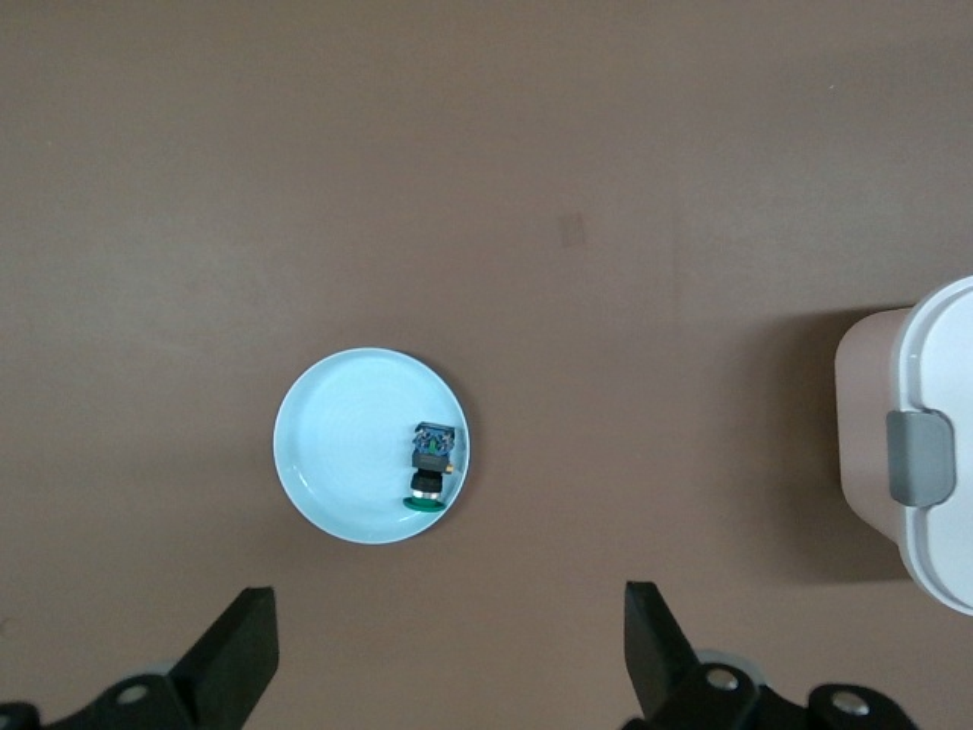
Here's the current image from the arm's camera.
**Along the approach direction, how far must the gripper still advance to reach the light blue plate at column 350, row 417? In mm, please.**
398 mm

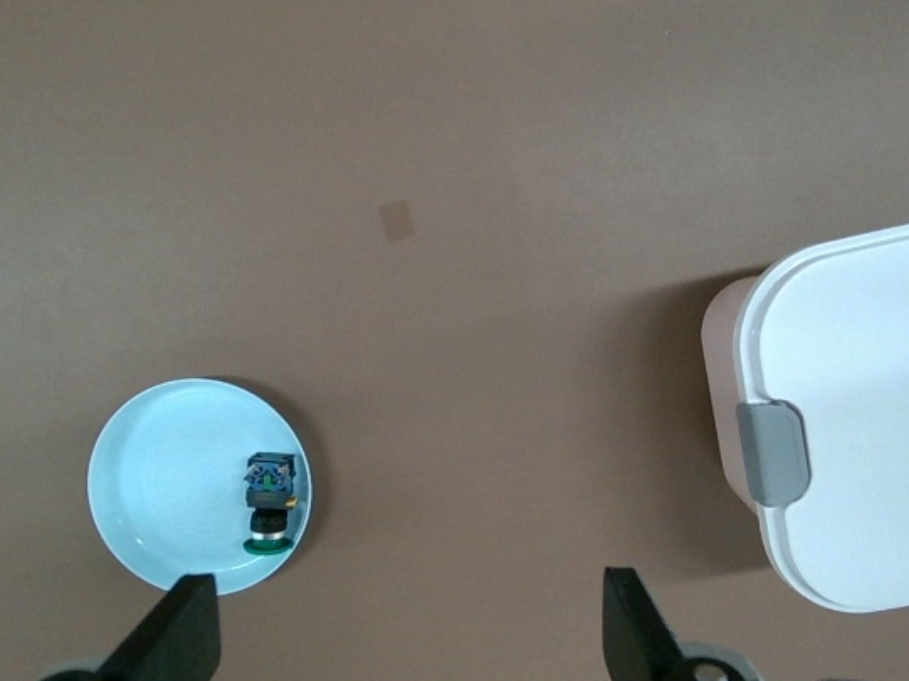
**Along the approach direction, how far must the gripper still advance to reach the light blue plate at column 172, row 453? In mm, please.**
378 mm

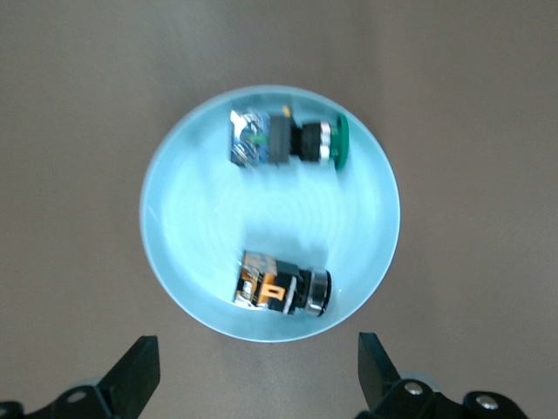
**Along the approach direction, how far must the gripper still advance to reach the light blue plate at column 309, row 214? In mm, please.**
99 mm

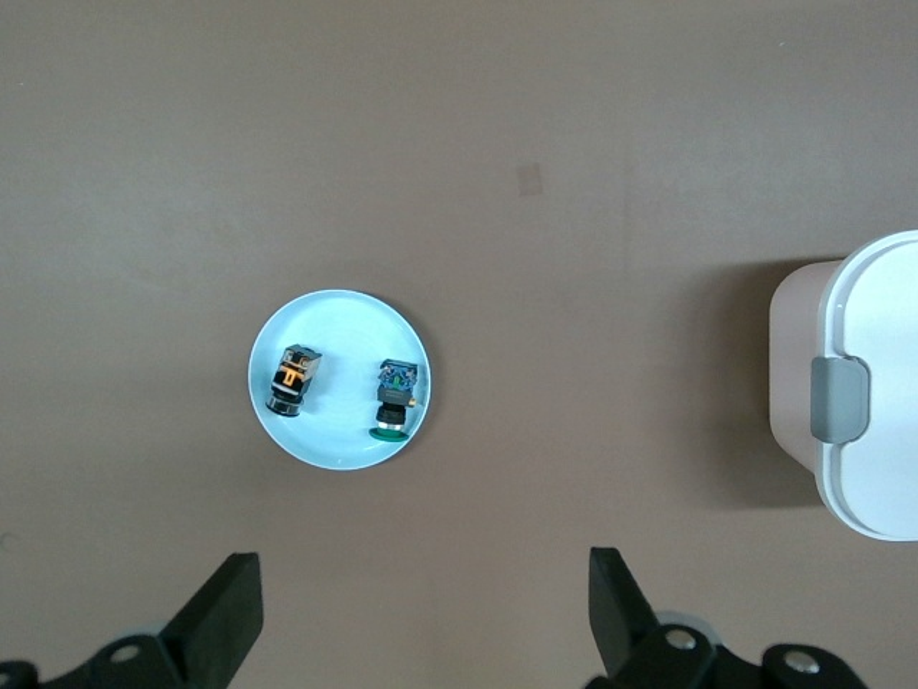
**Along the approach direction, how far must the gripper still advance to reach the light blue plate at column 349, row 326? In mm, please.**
407 mm

